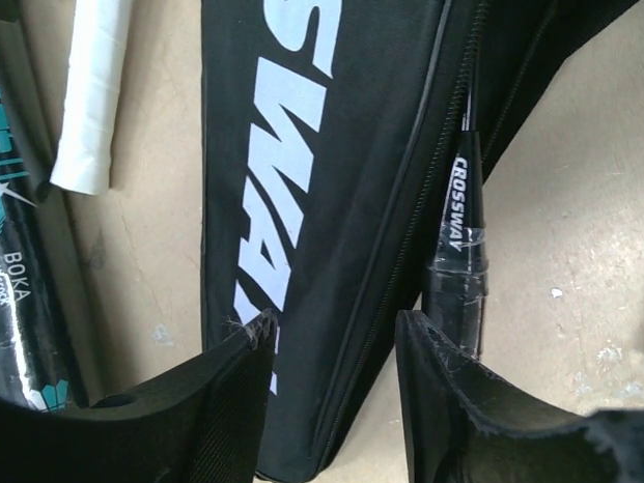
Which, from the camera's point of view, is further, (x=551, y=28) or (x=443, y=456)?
(x=551, y=28)

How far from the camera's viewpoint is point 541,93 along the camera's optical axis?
215mm

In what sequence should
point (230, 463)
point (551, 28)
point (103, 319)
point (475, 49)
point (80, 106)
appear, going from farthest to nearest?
point (103, 319)
point (80, 106)
point (551, 28)
point (475, 49)
point (230, 463)

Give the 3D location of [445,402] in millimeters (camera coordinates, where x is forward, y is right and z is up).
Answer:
(76, 22, -28)

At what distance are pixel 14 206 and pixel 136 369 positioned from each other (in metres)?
0.13

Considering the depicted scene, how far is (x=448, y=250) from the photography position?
15.3 centimetres

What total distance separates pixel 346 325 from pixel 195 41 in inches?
7.44

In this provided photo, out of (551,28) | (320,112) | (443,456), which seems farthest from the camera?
(551,28)

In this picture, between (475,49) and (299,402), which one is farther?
(299,402)

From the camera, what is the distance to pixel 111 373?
1.086 ft

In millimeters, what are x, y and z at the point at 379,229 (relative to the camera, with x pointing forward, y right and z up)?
(175, 23, 5)

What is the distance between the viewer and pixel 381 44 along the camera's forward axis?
6.02 inches

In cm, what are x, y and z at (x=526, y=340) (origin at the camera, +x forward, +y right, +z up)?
(24.1, 11.6, -5.6)

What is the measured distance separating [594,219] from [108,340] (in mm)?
324

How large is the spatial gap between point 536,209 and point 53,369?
302mm

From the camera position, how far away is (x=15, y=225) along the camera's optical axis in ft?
0.89

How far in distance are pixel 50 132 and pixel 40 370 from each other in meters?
0.15

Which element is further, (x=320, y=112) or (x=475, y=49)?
(x=320, y=112)

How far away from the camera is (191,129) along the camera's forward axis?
0.28m

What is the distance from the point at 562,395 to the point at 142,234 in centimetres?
27.8

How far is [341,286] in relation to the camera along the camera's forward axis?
0.20 m

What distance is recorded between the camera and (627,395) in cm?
22.9

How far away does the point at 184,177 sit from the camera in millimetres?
288
